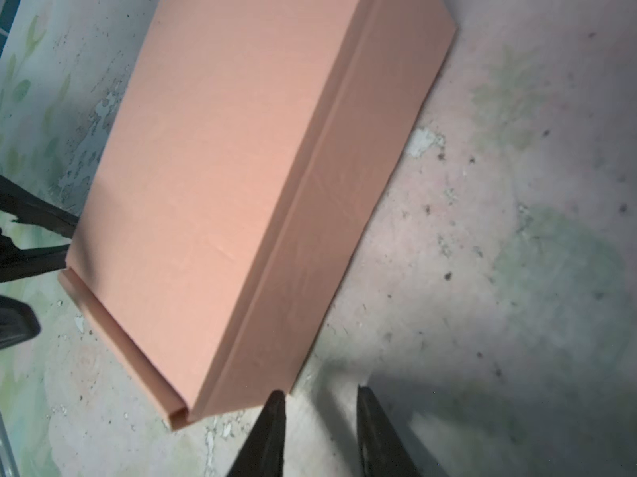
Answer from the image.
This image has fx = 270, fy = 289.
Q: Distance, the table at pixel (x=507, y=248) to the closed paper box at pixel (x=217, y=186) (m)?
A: 0.095
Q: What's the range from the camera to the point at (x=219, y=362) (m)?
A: 0.080
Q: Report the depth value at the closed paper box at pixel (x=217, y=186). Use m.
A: 0.090
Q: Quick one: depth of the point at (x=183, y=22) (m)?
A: 0.115
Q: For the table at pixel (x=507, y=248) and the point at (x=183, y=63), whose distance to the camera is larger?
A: point at (x=183, y=63)
